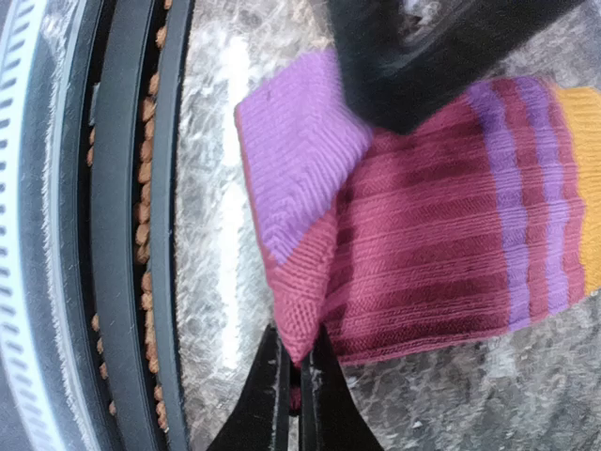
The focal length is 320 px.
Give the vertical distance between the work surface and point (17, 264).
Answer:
approximately 0cm
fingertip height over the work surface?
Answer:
approximately 3cm
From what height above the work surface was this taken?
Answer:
approximately 11cm
